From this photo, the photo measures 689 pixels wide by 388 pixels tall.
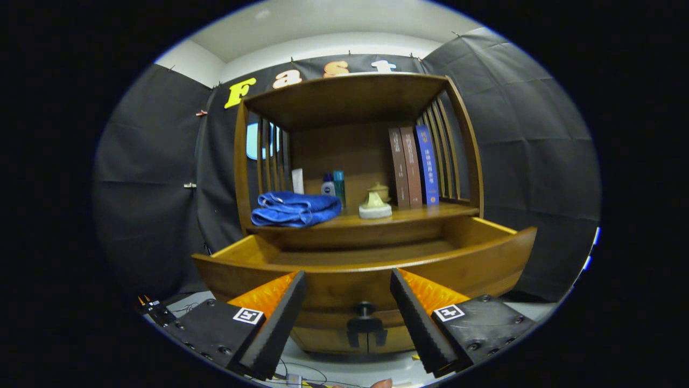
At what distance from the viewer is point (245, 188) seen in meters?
0.37

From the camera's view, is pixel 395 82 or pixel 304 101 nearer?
pixel 395 82

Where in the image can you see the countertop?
[430,213]

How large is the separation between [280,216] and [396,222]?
237mm

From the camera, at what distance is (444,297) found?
8.1cm

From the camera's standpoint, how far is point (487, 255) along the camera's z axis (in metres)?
0.15

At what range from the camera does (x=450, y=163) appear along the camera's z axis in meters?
0.42

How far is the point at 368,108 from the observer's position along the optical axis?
1.671 ft

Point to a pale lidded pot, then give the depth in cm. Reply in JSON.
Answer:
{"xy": [375, 202], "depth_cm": 38.7}

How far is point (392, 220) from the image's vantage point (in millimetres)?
343

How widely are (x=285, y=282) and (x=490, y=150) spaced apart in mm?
1038

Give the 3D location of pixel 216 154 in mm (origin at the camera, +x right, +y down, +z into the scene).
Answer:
(-973, -392, 996)

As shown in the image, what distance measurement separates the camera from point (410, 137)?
1.581ft

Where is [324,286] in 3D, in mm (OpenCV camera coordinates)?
(-25, 103, 163)

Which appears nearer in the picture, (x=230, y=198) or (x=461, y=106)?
(x=461, y=106)

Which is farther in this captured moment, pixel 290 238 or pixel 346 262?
pixel 290 238

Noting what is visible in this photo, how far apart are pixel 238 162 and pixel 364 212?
1.057ft

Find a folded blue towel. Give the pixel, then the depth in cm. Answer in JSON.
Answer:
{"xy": [295, 208], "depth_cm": 36.9}

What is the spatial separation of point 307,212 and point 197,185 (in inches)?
47.76

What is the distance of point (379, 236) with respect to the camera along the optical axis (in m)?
0.46
